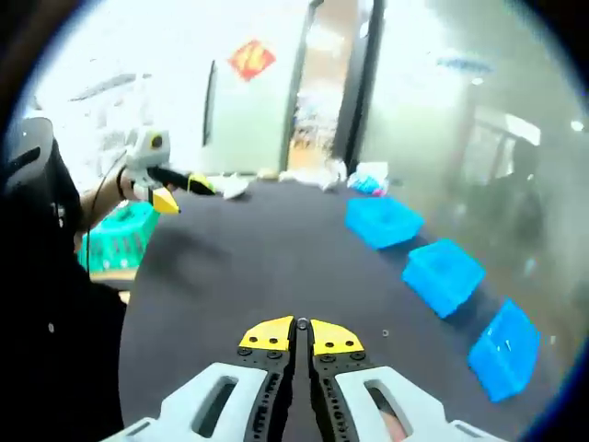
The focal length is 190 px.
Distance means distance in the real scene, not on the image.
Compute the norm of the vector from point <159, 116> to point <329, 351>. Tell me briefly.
roughly 195.2 centimeters

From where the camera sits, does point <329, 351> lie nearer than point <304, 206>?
Yes.

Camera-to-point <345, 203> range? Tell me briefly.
About 54.0 centimeters from the camera.

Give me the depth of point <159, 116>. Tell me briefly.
114.4 centimeters from the camera.

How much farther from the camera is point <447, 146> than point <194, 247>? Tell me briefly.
Roughly 13.0 centimeters.

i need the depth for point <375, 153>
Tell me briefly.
71.6 centimeters.

